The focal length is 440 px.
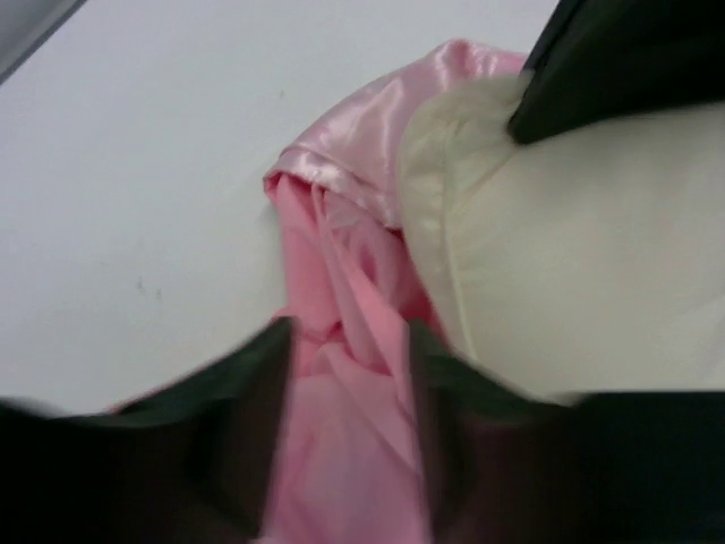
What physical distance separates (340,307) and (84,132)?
281 millimetres

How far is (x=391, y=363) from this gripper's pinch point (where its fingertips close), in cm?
10.6

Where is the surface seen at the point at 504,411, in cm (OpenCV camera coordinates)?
(2.3, 2.2, 7.0)

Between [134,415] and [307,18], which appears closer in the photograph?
[134,415]

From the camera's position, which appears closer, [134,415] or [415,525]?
[134,415]

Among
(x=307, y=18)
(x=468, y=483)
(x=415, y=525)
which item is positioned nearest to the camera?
(x=468, y=483)

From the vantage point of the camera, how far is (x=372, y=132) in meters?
0.30

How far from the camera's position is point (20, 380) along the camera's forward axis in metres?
0.36

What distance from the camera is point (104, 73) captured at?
37.5 centimetres

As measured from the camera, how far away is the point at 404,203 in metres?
0.27

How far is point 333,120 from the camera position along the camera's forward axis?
0.30 metres

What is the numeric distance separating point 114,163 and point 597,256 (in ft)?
1.21

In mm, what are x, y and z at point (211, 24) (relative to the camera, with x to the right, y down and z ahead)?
(-123, -204, 361)

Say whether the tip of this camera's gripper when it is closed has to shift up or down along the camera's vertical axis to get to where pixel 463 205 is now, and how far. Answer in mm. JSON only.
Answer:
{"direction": "up", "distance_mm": 58}

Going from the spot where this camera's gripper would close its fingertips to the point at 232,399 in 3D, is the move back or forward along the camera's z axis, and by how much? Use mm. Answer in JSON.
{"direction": "back", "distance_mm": 66}

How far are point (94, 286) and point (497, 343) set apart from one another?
12.37 inches

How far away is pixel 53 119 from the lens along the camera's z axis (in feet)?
1.25

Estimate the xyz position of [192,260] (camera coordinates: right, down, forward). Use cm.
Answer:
(-13.1, -1.0, 34.2)

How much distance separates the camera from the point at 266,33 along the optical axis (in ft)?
1.15

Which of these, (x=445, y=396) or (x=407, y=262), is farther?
(x=407, y=262)

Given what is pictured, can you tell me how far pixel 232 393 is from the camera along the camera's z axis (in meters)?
0.08

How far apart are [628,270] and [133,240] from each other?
1.169 ft

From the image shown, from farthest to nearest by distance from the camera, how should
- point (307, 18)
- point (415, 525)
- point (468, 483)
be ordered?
point (307, 18), point (415, 525), point (468, 483)

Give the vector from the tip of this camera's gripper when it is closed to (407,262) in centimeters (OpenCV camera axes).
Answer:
(3.5, -2.3, 13.1)

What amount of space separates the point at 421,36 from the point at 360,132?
0.09 metres

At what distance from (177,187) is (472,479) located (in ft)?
1.14

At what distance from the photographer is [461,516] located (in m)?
0.07
